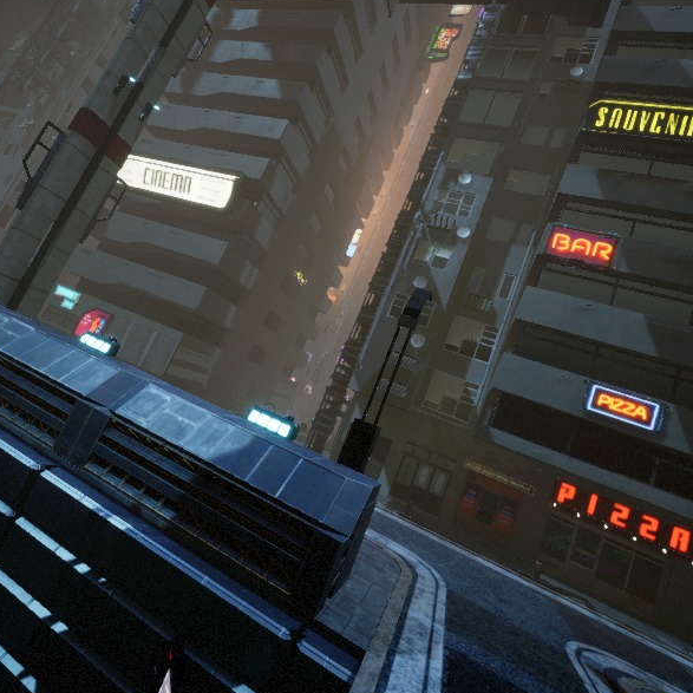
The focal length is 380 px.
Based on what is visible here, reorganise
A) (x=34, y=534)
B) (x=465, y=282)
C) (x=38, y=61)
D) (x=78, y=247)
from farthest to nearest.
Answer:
(x=38, y=61)
(x=78, y=247)
(x=465, y=282)
(x=34, y=534)

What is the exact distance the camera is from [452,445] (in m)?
17.4

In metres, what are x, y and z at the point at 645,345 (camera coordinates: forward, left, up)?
(13.72, -11.02, 0.05)

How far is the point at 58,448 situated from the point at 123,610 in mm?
3721

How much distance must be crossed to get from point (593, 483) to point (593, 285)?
788 cm

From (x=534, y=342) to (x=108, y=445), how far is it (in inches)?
575

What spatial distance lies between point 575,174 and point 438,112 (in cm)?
5507

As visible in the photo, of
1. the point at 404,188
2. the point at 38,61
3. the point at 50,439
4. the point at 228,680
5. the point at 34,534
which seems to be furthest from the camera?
the point at 404,188

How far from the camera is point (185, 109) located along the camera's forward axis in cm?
2697

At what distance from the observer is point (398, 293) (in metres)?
18.6

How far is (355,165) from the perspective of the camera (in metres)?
34.1

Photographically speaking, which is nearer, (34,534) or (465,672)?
(465,672)

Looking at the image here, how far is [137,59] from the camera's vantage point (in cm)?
1585

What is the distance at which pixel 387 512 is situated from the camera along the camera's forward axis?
15.0 meters

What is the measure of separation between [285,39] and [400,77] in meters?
14.0

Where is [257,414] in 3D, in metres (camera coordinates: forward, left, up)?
(8.87, 2.05, -1.59)

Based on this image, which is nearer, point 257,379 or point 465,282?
point 465,282

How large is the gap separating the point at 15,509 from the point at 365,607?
7094 mm

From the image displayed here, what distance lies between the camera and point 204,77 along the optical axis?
89.7ft

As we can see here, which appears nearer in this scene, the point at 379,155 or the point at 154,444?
the point at 154,444

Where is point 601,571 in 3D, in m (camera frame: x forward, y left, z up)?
(15.08, -10.25, -9.04)

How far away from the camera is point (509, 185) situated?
790 inches

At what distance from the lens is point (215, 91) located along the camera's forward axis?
26639 millimetres
